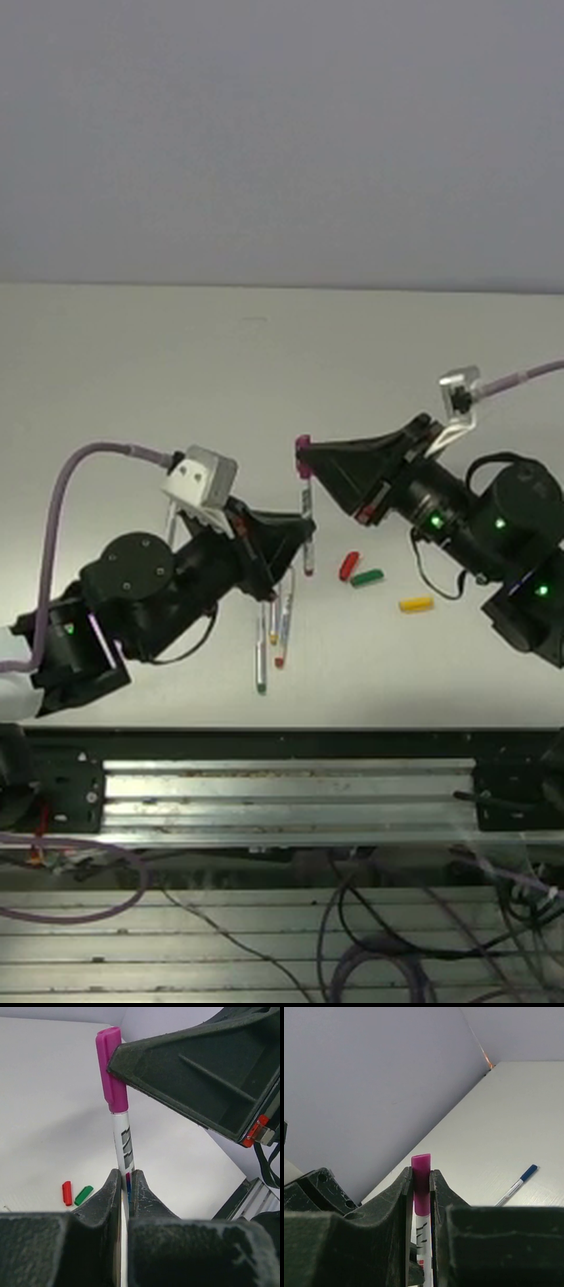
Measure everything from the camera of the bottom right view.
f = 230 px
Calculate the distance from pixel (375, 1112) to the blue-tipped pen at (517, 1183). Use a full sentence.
A string stretched from pixel (375, 1112) to the blue-tipped pen at (517, 1183) would measure 0.479 meters.
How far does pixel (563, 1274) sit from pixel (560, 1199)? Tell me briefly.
Straight-line distance, pixel (560, 1199) to pixel (563, 1274): 0.432 meters.
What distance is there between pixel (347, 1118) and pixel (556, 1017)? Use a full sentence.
The Euclidean distance from pixel (347, 1118) to pixel (556, 1017) measures 0.628 meters.
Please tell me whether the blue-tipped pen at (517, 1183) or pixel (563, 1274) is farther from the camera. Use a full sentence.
Between pixel (563, 1274) and the blue-tipped pen at (517, 1183), the one that lies farther from the camera is the blue-tipped pen at (517, 1183).
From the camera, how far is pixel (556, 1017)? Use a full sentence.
Relative to the camera, pixel (556, 1017) sits at a depth of 0.551 meters.
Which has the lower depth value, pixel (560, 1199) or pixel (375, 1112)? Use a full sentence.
Between pixel (375, 1112) and pixel (560, 1199), the nearer to the camera turns out to be pixel (560, 1199).
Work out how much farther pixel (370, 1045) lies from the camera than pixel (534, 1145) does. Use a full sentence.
From the camera, pixel (370, 1045) is more distant than pixel (534, 1145) by 0.168 meters.
